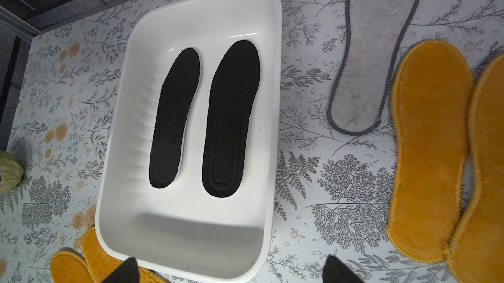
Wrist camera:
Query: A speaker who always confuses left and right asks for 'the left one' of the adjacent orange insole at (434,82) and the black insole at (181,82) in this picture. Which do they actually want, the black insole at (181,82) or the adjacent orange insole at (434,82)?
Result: the adjacent orange insole
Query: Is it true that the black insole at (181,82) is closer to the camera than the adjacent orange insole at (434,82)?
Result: no
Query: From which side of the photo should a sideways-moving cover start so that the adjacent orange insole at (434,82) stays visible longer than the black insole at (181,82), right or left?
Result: left
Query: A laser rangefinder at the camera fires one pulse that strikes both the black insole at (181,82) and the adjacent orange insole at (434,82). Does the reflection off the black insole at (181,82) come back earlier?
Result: no
